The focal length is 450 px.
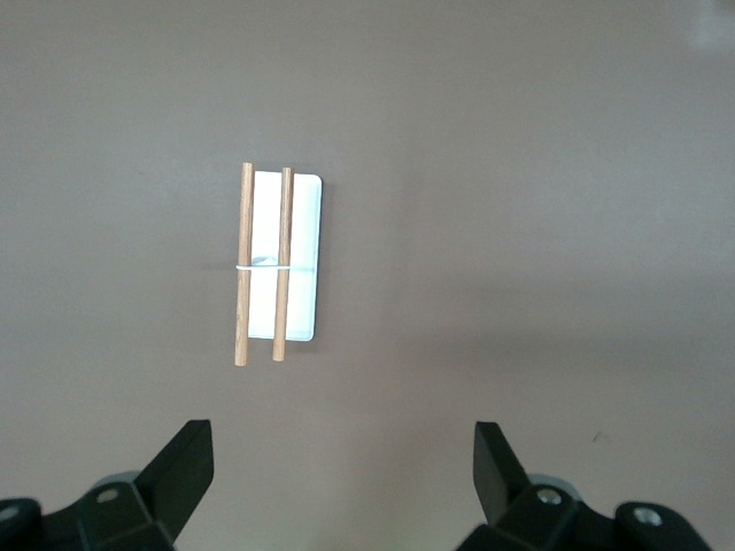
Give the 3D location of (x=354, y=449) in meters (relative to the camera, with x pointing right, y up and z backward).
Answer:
(-0.026, -0.261, -0.686)

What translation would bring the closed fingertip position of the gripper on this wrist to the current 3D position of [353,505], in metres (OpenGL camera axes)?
(-0.018, -0.292, -0.533)

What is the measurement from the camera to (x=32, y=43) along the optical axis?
61.4 centimetres

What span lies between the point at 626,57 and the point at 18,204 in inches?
35.15

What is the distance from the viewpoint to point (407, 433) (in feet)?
2.24

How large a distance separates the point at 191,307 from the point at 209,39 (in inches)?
14.96

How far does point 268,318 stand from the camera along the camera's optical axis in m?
0.63

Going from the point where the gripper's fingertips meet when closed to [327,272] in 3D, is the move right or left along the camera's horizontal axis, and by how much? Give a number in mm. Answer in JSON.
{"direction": "left", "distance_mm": 53}

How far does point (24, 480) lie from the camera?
0.69 meters

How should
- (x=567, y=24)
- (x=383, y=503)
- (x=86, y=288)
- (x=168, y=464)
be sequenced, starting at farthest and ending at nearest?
1. (x=383, y=503)
2. (x=86, y=288)
3. (x=567, y=24)
4. (x=168, y=464)

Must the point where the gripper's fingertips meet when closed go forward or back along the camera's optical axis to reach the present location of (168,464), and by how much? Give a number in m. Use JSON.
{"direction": "back", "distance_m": 0.043}

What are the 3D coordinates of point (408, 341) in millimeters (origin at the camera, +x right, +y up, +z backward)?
(55, -91, -666)

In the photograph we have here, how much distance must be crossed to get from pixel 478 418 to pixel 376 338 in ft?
0.66

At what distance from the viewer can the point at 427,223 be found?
64.6cm

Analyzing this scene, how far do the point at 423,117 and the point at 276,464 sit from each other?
565mm

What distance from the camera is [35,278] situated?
25.67 inches

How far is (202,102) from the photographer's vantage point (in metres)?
0.62

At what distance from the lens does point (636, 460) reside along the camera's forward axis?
2.267 feet

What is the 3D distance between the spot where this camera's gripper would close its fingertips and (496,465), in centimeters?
6.3

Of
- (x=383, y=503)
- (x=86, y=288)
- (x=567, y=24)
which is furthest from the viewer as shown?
(x=383, y=503)

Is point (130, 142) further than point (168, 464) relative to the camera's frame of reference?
Yes

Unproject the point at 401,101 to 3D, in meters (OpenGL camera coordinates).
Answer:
(0.043, 0.252, -0.626)

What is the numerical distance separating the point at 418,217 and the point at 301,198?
0.17 metres

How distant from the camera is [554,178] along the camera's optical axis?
2.097 ft

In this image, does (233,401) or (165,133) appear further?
(233,401)

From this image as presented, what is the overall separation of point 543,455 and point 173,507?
683 millimetres
